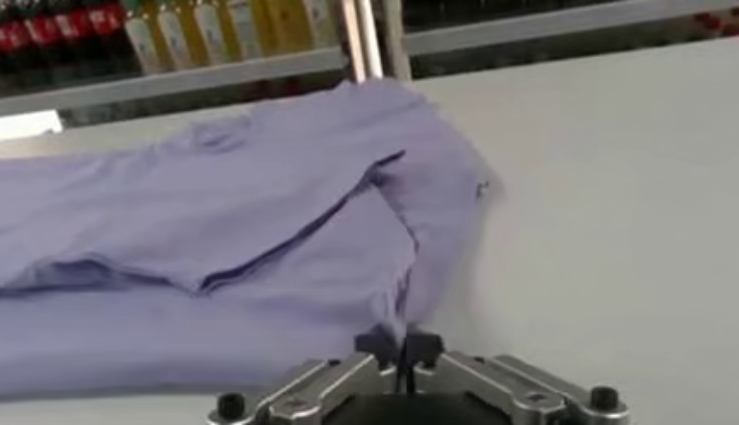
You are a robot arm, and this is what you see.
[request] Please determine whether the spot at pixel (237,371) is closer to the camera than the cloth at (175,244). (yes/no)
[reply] Yes
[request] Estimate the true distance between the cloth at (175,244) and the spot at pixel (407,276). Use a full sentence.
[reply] Measured in 3D, the distance from the cloth at (175,244) to the spot at pixel (407,276) is 14.7 centimetres.
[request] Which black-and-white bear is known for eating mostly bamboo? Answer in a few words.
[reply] The giant panda
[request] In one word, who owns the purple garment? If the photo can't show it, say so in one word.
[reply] Unknown
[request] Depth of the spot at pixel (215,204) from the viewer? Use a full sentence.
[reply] Looking through the camera, the spot at pixel (215,204) is about 37.0 centimetres away.
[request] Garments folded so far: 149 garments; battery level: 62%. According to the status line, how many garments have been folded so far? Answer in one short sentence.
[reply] So far, 149 garments have been folded.
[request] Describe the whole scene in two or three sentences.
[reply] A light purple piece of clothing lies partly folded on a white surface, with a metal and black gripper at its near edge. Behind it, rows of bottles stand on shelves.
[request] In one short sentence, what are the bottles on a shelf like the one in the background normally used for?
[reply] They are normally used for holding liquids such as drinks.
